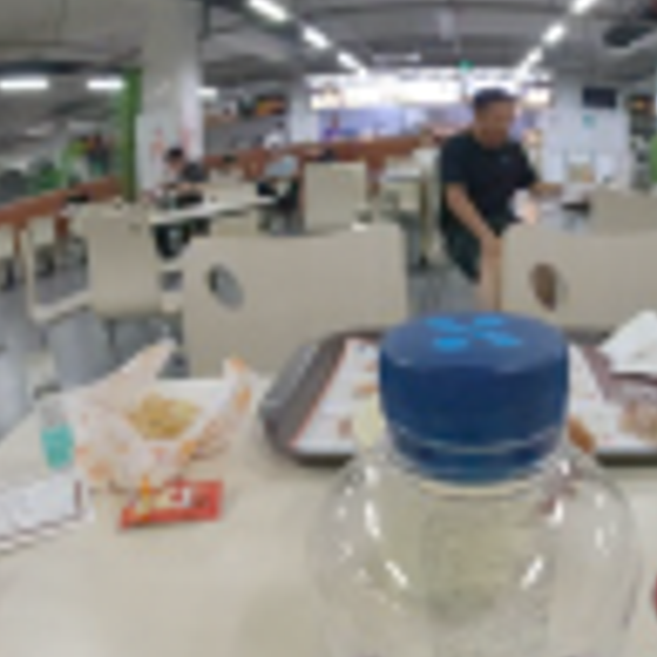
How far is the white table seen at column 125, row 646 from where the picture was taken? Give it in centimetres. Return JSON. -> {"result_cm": 28.8}
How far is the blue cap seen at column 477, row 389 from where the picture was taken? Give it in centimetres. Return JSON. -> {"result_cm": 7.3}
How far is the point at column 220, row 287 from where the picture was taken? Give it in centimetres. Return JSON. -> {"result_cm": 91.0}
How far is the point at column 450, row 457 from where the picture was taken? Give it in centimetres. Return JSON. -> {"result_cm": 7.6}
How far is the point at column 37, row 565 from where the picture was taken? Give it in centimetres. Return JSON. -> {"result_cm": 36.7}
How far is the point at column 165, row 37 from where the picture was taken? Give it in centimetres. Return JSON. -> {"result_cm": 615.0}
